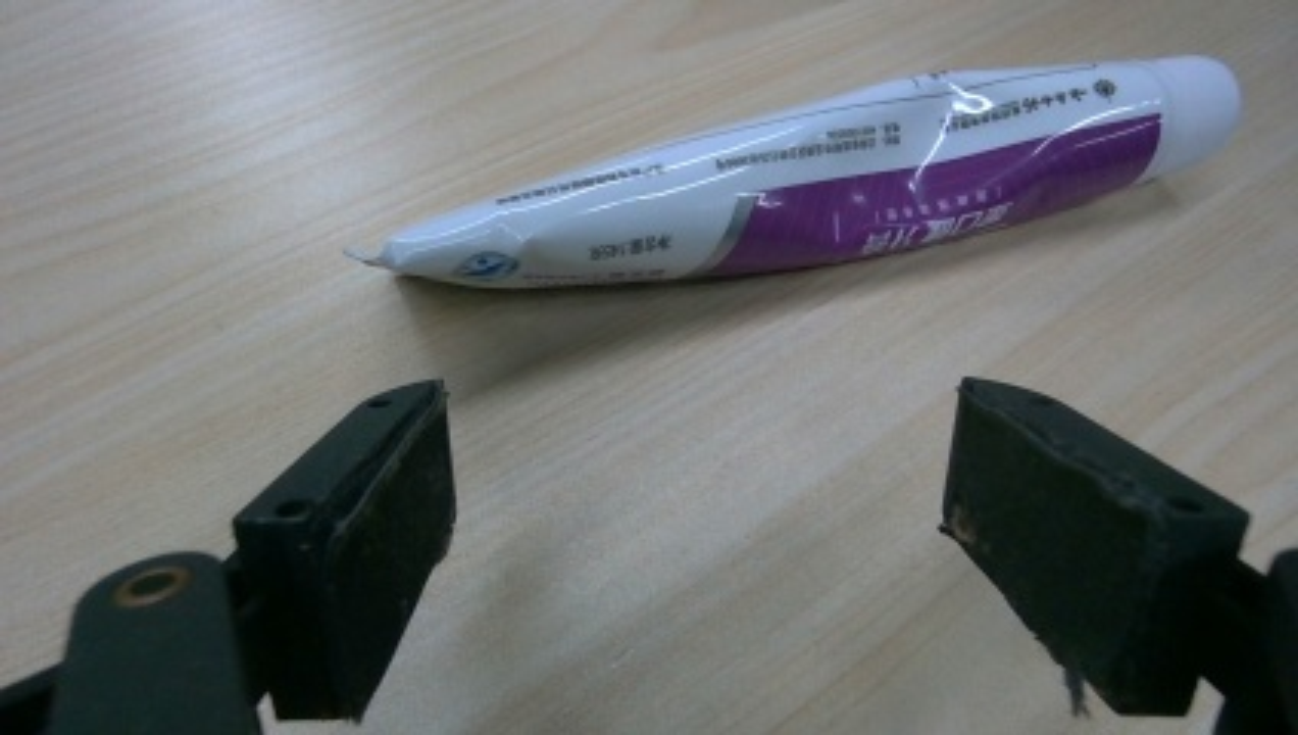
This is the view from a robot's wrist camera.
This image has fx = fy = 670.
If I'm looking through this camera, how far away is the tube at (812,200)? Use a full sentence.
The tube at (812,200) appears at a camera distance of 142mm.
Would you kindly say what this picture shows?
A white and purple squeeze tube lies in front of the two open dark jaws of a gripper.
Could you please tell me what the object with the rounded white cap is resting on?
A light wood-grain surface
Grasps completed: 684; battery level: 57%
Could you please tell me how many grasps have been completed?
684 grasps
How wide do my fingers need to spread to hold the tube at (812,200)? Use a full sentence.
The tube at (812,200) has a width of 33mm.
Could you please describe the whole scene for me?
A shiny white tube with a purple panel and printed Chinese text lies on its side on a pale wood-grain surface. Two dark gripper jaws reach in from the lower left and lower right, open and with nothing between them. Nothing else is lying on the surface in view.
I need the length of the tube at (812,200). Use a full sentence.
Based on the photo, the length of the tube at (812,200) is estimated at 184mm.
